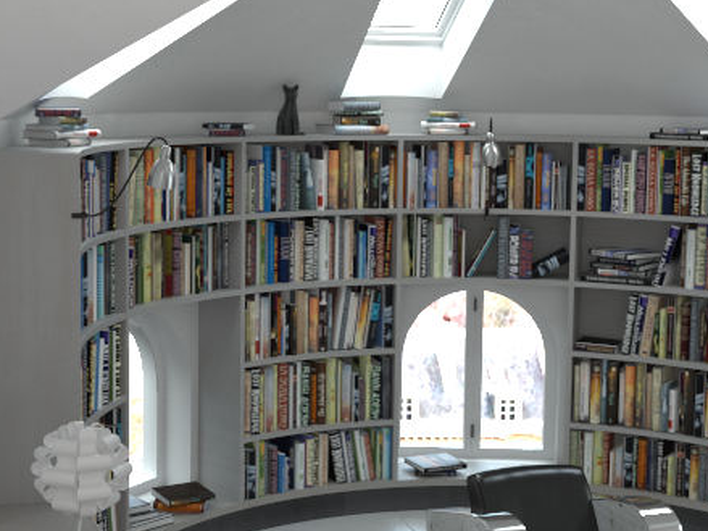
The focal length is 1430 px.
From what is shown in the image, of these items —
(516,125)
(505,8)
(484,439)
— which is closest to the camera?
(505,8)

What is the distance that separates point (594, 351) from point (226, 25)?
8.94 ft

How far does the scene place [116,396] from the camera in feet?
21.2

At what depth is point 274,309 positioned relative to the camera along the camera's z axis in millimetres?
7423

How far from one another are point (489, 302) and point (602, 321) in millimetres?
26126

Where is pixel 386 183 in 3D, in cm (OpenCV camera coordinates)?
(17, -44, 763)

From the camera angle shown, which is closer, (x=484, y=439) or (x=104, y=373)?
(x=104, y=373)

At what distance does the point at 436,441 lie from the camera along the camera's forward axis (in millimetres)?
33883

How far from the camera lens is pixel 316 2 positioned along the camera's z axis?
673cm

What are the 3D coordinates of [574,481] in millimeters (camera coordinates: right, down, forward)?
(940, 919, 6150)

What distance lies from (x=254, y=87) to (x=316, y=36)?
0.49 meters

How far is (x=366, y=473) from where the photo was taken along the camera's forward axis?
783 centimetres

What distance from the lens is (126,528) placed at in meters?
6.60

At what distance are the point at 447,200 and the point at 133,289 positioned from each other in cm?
196

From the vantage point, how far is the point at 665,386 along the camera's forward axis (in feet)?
24.9

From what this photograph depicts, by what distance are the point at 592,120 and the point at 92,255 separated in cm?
310

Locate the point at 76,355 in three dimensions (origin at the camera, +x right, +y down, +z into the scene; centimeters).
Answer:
(-108, 35, 554)

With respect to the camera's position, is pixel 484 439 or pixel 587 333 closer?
pixel 587 333

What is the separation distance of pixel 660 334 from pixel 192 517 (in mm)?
2614

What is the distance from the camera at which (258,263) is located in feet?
24.3

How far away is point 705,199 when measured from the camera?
291 inches

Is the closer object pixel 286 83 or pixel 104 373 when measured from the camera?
pixel 104 373

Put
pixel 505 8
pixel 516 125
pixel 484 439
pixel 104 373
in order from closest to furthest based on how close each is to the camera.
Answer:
pixel 104 373
pixel 505 8
pixel 516 125
pixel 484 439
